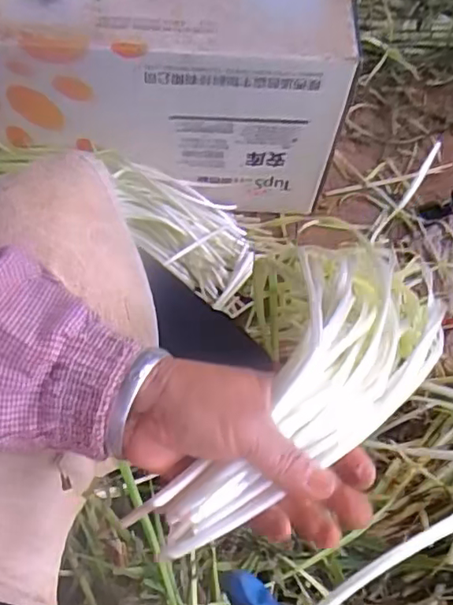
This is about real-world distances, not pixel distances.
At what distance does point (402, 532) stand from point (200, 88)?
0.508 metres

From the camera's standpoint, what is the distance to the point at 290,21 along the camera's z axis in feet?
2.234

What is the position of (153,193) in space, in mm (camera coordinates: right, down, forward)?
(-93, -132, 745)

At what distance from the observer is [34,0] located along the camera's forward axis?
668mm

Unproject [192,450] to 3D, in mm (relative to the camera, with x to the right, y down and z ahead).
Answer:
(-16, 70, 264)

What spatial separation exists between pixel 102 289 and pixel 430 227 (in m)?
0.624

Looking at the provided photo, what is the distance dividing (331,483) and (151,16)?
0.569m

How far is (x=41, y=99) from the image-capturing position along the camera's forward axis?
0.681 metres

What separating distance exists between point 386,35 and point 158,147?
50.9cm

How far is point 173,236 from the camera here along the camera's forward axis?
0.719m

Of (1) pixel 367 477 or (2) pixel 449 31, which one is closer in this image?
(1) pixel 367 477

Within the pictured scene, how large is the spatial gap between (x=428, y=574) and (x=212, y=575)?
0.626 feet

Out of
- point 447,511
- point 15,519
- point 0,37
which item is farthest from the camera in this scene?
point 0,37

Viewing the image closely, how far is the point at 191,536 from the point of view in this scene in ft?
0.866

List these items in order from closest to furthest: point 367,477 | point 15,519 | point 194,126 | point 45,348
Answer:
point 45,348 < point 367,477 < point 15,519 < point 194,126

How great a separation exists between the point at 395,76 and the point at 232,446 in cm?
93.6

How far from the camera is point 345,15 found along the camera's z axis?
2.205 feet

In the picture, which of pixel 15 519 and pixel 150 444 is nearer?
pixel 150 444

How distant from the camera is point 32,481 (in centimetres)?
32.9

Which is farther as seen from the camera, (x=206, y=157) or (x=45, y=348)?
(x=206, y=157)

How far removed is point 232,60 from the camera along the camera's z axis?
2.140 feet

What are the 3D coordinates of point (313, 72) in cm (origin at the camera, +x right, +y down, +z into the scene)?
(9.0, -24.0, 67.1)

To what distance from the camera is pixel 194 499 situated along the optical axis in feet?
0.867
